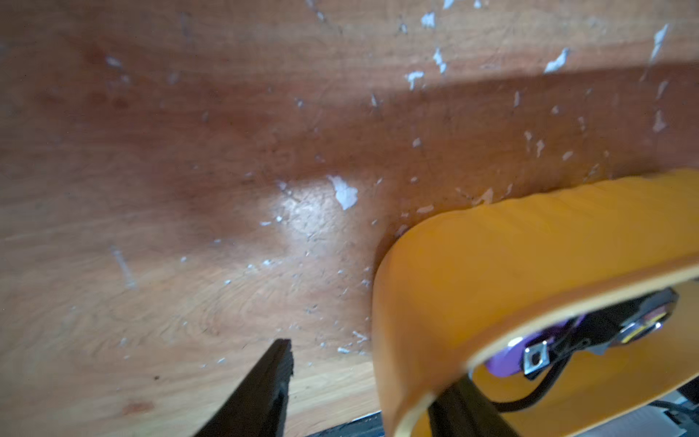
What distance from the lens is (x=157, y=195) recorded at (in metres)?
0.089

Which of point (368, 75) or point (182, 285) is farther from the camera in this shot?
point (182, 285)

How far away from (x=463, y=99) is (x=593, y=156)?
0.304ft

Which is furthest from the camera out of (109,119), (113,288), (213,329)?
(213,329)

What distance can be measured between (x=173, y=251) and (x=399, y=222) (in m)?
0.100

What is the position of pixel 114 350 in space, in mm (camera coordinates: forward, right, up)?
(120, -117, -63)

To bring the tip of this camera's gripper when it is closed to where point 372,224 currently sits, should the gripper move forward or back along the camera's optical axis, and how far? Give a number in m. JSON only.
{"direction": "forward", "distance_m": 0.023}

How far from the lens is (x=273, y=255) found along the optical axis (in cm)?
11.3

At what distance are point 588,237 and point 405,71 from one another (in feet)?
0.298

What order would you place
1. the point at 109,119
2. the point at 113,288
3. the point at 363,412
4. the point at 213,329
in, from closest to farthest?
the point at 109,119 < the point at 113,288 < the point at 213,329 < the point at 363,412

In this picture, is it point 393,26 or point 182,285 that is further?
point 182,285

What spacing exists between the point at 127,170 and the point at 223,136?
0.034 metres

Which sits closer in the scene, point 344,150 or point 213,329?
point 344,150

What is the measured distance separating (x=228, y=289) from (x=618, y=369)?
30.6cm

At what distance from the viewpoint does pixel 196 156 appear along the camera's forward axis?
8.6cm

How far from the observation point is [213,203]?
0.312ft

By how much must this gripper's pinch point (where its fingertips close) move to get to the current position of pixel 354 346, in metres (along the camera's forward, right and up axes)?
(0.073, 0.002, -0.036)

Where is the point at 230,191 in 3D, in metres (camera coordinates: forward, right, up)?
(0.094, -0.046, 0.008)

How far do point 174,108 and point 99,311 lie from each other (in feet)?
0.313

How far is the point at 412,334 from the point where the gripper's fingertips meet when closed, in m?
0.027

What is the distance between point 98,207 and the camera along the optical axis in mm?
86

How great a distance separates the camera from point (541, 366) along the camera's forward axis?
0.157 meters

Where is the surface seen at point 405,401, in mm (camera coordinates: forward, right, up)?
(73, 16, -53)

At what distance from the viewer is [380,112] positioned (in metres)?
0.093

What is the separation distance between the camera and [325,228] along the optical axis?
0.367 feet

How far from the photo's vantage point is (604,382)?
0.648ft

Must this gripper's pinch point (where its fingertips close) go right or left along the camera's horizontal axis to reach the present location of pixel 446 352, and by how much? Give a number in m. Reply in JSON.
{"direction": "right", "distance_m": 0.027}
